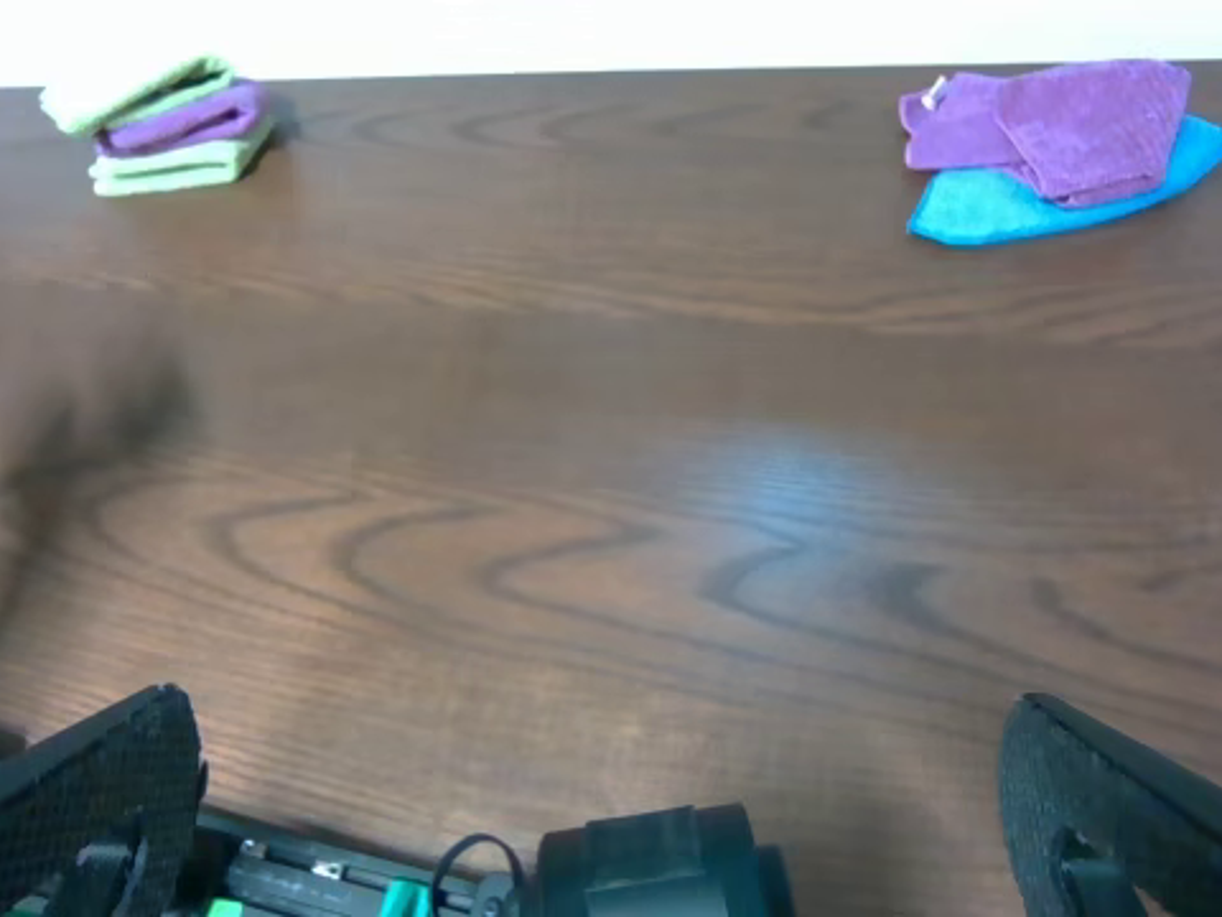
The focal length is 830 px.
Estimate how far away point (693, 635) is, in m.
0.45
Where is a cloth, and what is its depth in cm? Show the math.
Position in the image: (207, 164)
Endpoints: (96, 186), (261, 146)
Apparent size = √((261 − 96)² + (186 − 146)²) = 170 px
Actual size ≈ 17.4 cm
Distance from the camera = focal length × actual size ÷ apparent size = 830 × 17.4 ÷ 170 = 85.0 cm
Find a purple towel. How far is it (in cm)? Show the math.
Position in the image: (220, 115)
Endpoints: (108, 155), (264, 99)
Apparent size = √((264 − 108)² + (155 − 99)²) = 166 px
Actual size ≈ 16.0 cm
Distance from the camera = focal length × actual size ÷ apparent size = 830 × 16.0 ÷ 166 = 80.0 cm
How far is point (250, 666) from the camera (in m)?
0.48
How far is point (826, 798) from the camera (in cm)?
39.3
